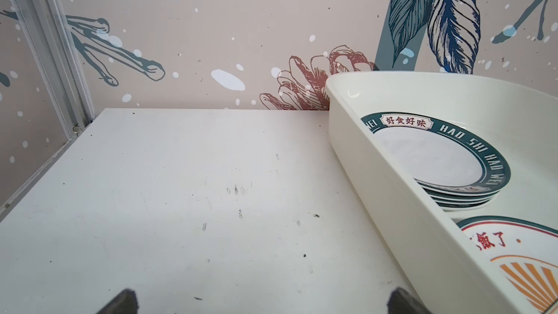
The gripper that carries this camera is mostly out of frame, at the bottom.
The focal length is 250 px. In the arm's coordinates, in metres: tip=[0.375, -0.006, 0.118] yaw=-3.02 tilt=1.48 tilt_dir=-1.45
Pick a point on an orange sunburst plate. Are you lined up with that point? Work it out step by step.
Orange sunburst plate: at (557, 287)
Spot straight below the gripper: below the picture
Offset right in the picture ≈ 0.247 m
Offset up in the picture ≈ 0.068 m
Picture right, in the arm's axes = (cos(yaw), sin(yaw)) = (cos(-3.02), sin(-3.02)) = (-0.993, -0.121)
Picture up, in the arm's axes = (-sin(yaw), cos(yaw)) = (0.121, -0.993)
Move = offset right × picture right + offset up × picture up = 0.247 × (-0.993, -0.121) + 0.068 × (0.121, -0.993) = (-0.237, -0.097) m
Goal = tip + move = (0.375, -0.006) + (-0.237, -0.097) = (0.138, -0.103) m
Distance to move = √((-0.237)² + (-0.097)²) = 0.256 m
Lined up (within 0.02 m)? 0.256 ≥ 0.02, so no
